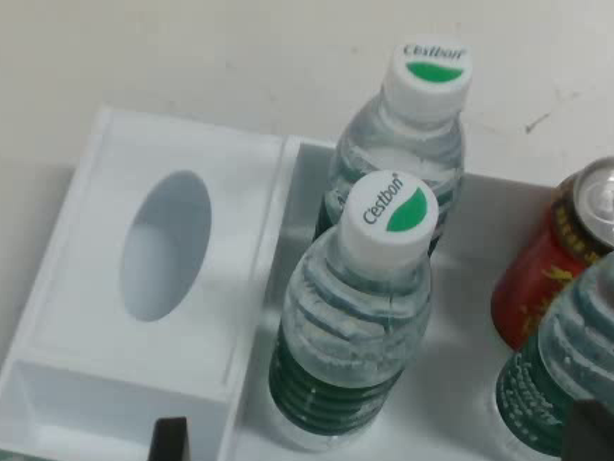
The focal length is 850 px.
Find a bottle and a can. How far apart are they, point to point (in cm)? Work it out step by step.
Bottle: at (356, 304), depth ≈ 31.3 cm
Can: at (611, 203), depth ≈ 38.1 cm
Gap in the image plane ≈ 13.1 cm
Depth gap = 38.1 − 31.3 = 6.8 cm
Straight-line distance = √(gap in the image plane² + depth gap²) = √(13.1² + 6.8²) = 14.8 cm
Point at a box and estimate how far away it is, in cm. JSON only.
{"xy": [182, 234], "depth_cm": 42.6}
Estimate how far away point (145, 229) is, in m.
0.419
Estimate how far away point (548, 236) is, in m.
0.397
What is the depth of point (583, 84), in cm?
57.2
